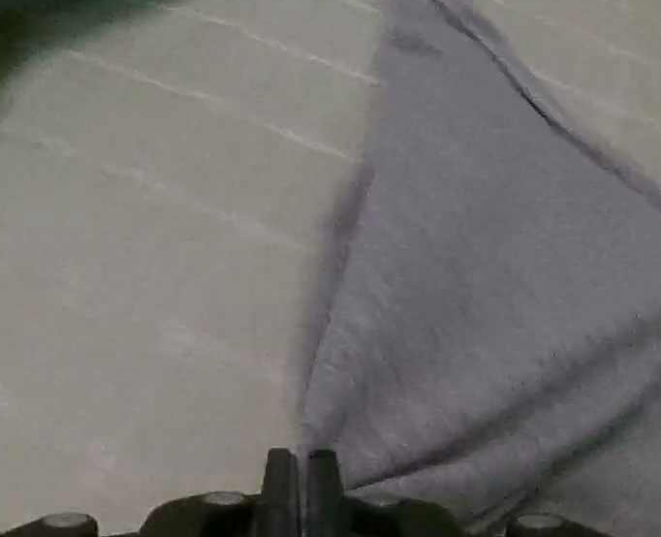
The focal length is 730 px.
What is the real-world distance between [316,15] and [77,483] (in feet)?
0.74

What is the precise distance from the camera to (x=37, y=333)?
0.21 meters

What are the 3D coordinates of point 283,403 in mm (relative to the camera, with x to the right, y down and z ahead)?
(-14, 41, 213)

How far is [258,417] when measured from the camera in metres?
0.21

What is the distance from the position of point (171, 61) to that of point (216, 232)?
9.2 centimetres

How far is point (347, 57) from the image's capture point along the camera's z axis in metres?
0.30

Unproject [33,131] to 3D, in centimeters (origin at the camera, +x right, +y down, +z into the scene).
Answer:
(-11.6, -5.4, 26.0)

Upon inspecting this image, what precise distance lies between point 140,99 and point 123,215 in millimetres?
59

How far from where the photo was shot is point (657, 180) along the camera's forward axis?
285 millimetres

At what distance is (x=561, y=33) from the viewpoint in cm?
33.3

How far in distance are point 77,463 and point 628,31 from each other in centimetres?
33.2

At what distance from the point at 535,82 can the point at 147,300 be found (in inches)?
7.29

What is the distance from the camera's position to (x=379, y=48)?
30.5 cm

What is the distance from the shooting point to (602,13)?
0.35 meters

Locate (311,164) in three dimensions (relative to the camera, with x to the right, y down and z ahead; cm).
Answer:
(-0.7, -3.9, 26.6)

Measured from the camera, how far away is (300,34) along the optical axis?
1.009ft

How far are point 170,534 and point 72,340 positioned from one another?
14.3 cm

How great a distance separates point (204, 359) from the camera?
21.8 cm
